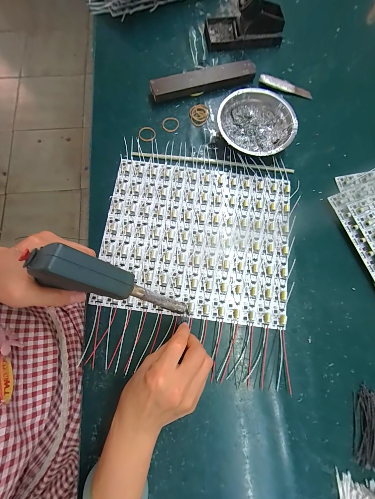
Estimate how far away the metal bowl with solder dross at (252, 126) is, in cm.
34.6
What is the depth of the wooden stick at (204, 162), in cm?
34.8
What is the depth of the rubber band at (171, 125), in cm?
36.8
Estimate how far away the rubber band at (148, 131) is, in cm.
36.4
